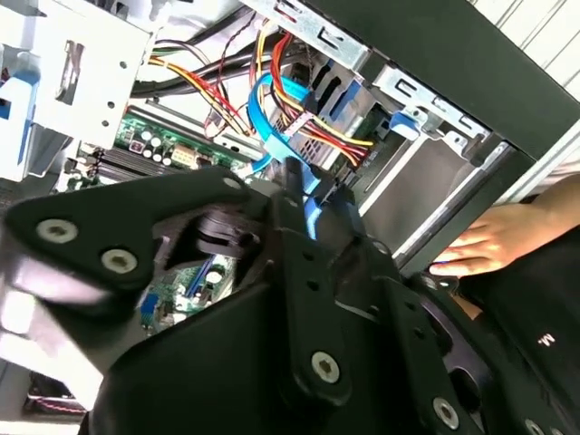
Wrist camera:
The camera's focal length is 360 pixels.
[request] Point (348, 394) nearer to the lens than point (93, 163)?
(a) No (b) Yes
[reply] (b) Yes
[request] the camera and point (265, 361) more than 16 cm apart?
(a) No (b) Yes
[reply] (a) No
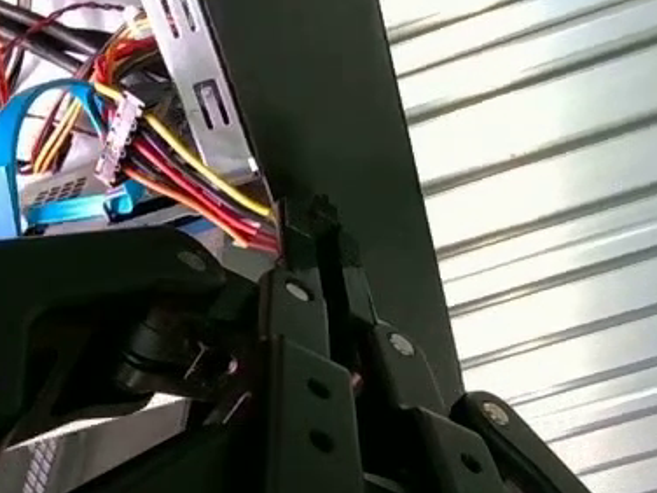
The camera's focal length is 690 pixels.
[request] Point (378, 236) nearer to the lens than point (345, 268)?
(a) No (b) Yes
[reply] (a) No
[request] the camera and point (252, 74) more than 20 cm apart?
(a) Yes (b) No
[reply] (b) No
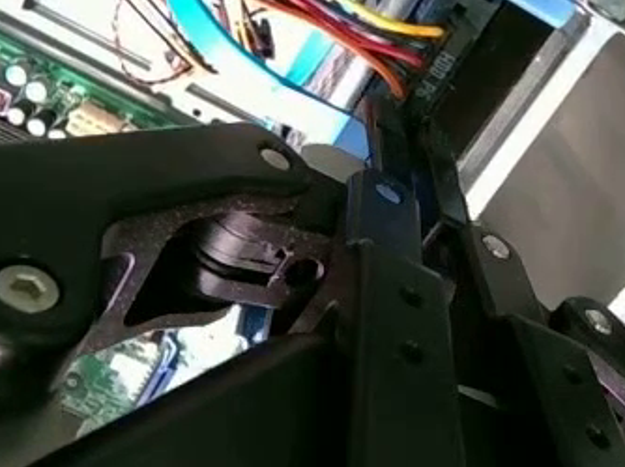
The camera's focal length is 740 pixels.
[request] Point (494, 421) nearer to the lens than point (141, 71)?
(a) No (b) Yes
[reply] (b) Yes
[request] the camera and point (414, 417) more than 13 cm apart?
(a) Yes (b) No
[reply] (b) No
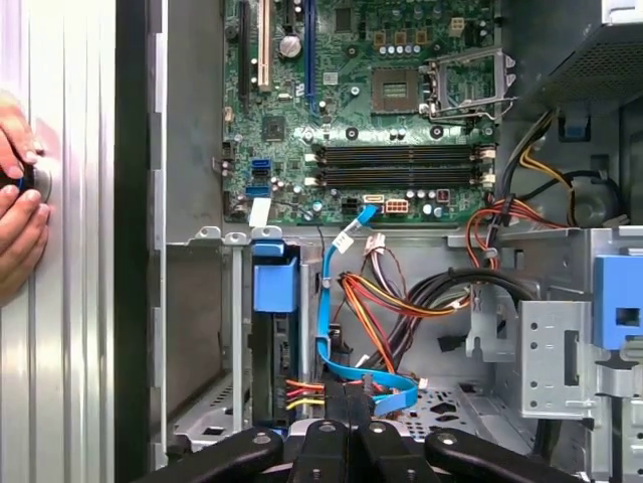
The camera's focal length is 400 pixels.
[request] Point (302, 38) nearer to the lens than point (184, 286)?
(a) No (b) Yes
[reply] (a) No
[request] the camera and point (343, 174) more than 22 cm apart?
(a) No (b) Yes
[reply] (b) Yes
